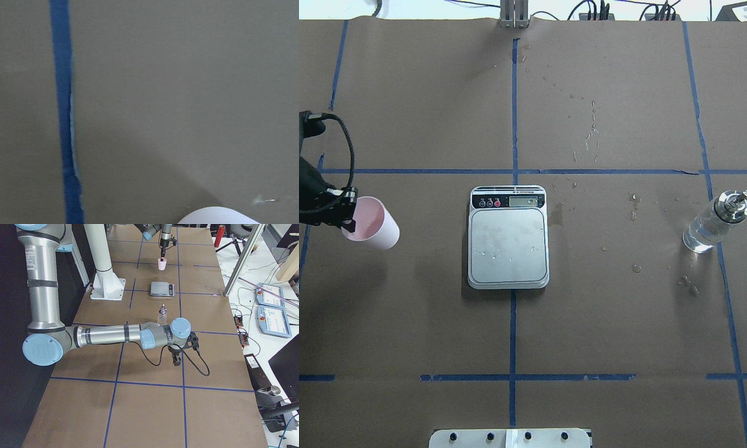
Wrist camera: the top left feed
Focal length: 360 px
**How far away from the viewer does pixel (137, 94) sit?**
~22.1 cm

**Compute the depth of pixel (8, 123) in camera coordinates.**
~20.6 cm

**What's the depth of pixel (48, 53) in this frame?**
~20.7 cm

